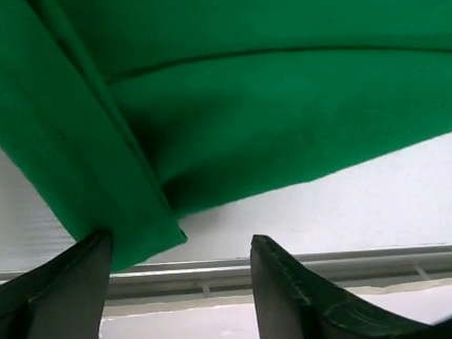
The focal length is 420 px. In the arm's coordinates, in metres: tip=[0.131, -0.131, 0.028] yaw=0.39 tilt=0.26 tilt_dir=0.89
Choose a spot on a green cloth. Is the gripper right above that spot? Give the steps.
Green cloth: pixel (161, 80)
Where the gripper would land: (174, 227)
Offset right in the picture: about 0.000 m
Offset up in the picture: about 0.054 m
Picture right, in the arm's axes = (cos(yaw), sin(yaw)) = (cos(0.39), sin(0.39)) = (0.925, 0.380)
Picture up, in the arm's axes = (-sin(yaw), cos(yaw)) = (-0.380, 0.925)
Move = offset right * picture right + offset up * picture up = 0.000 * (0.925, 0.380) + 0.054 * (-0.380, 0.925) = (-0.021, 0.050) m
Target = tip + move = (0.131, -0.131) + (-0.021, 0.050) = (0.110, -0.081) m
Length of the move = sqrt((-0.021)^2 + 0.050^2) = 0.054 m
Lined up (within 0.02 m)? 0.054 >= 0.02, so no
